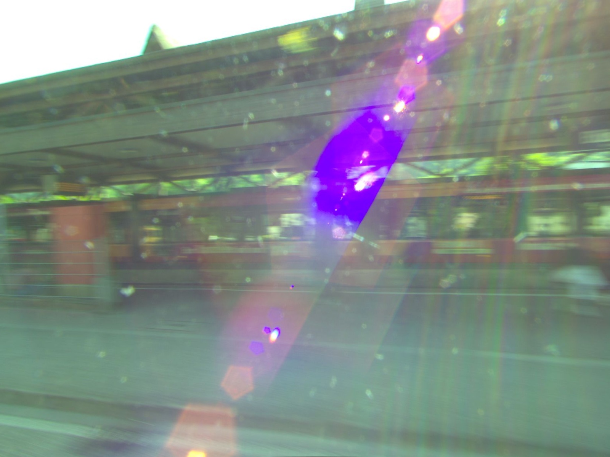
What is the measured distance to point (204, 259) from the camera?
17097 millimetres

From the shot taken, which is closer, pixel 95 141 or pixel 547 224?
pixel 95 141

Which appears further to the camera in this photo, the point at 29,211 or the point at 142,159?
the point at 29,211

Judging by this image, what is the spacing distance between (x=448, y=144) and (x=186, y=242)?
13010mm

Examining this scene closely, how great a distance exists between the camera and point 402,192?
14.3 meters

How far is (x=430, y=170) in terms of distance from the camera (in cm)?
1932

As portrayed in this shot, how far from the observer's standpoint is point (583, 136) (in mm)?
5695

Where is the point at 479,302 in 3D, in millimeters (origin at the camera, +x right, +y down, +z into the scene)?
(3342, 1353, 7022)

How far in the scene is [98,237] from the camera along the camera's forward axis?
777 centimetres

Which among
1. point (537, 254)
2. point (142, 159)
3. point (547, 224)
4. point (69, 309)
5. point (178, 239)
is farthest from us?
point (178, 239)

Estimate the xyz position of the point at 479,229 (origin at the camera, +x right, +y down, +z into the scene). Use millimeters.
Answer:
(6371, 32, 13500)

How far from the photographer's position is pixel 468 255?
13611 millimetres

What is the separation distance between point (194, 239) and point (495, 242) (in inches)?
495

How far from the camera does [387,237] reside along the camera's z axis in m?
14.4

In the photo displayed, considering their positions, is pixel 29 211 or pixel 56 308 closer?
pixel 56 308

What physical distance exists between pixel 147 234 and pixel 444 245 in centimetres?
1334

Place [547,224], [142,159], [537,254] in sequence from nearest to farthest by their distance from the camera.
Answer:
[142,159]
[537,254]
[547,224]

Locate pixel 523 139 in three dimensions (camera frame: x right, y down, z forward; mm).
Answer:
(4310, -1692, 7278)

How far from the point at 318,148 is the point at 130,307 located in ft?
15.4

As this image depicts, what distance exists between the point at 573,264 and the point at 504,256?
7.60 m

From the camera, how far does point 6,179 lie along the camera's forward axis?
10342 millimetres

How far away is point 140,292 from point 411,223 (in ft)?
31.7

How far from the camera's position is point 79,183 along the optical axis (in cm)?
1060
